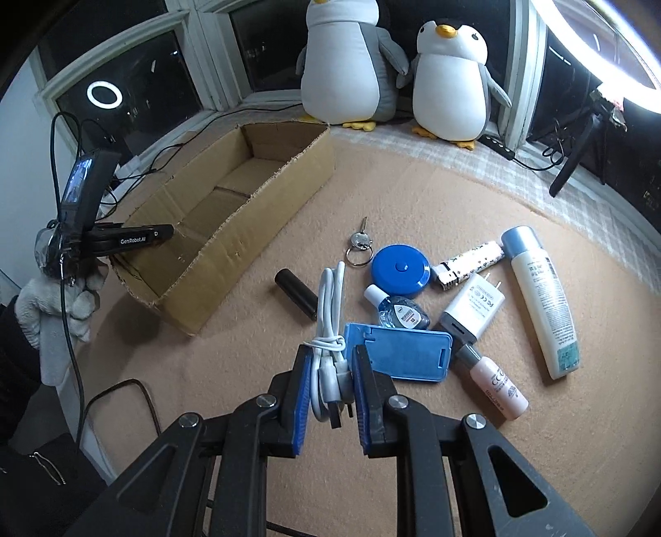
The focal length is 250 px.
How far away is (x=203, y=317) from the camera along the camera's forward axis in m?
0.20

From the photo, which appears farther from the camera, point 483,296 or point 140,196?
point 140,196

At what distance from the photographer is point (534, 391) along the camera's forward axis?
145 mm

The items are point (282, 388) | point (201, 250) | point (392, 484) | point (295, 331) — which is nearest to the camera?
point (282, 388)

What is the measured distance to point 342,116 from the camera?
35.7cm

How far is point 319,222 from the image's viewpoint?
26.0cm

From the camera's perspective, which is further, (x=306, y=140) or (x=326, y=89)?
(x=326, y=89)

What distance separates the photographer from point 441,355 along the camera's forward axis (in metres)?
0.16

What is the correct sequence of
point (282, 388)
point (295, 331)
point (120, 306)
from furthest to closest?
point (120, 306), point (295, 331), point (282, 388)

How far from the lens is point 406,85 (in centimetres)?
31.3

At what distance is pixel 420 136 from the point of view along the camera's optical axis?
343mm

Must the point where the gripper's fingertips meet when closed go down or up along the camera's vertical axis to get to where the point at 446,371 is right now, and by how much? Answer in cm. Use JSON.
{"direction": "down", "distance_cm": 2.3}

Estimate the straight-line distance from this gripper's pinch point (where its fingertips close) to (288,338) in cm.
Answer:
7.9

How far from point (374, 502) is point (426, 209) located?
0.27m

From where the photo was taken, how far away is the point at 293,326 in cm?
20.5

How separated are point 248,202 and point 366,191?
143 millimetres

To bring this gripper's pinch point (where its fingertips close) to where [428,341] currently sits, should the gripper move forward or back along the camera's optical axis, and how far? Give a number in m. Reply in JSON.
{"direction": "forward", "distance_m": 0.036}

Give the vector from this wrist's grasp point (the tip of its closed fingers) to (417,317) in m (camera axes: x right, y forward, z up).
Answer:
(0.061, 0.047, 0.015)

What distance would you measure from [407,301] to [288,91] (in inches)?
24.27

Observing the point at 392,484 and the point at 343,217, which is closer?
the point at 392,484

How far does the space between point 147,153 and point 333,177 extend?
549 millimetres

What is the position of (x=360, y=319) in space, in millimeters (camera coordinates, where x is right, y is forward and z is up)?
(23, 200, -25)

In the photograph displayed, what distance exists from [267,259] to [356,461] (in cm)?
19.3

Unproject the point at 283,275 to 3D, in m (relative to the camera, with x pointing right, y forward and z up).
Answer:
(-0.040, 0.213, 0.010)

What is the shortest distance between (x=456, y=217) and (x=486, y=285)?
10.0 cm

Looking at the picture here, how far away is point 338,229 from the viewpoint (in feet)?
0.82

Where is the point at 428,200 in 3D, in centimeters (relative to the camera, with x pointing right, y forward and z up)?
(10.8, 25.9, 9.7)
